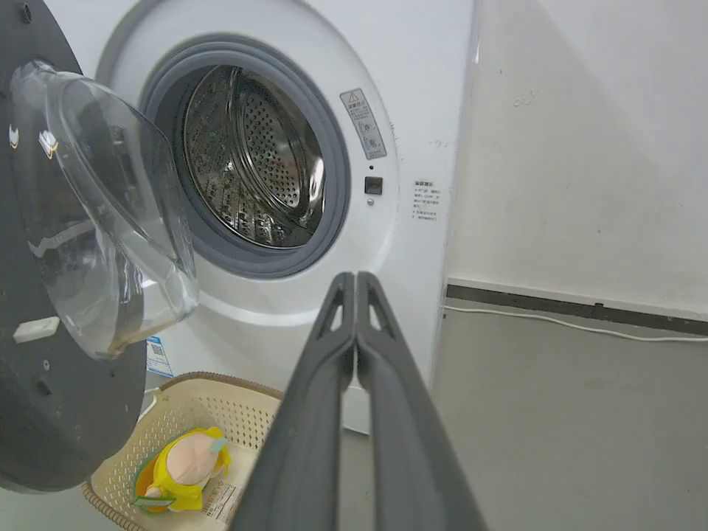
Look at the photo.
yellow soft toy position in the image = (183, 464)
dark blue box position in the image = not found
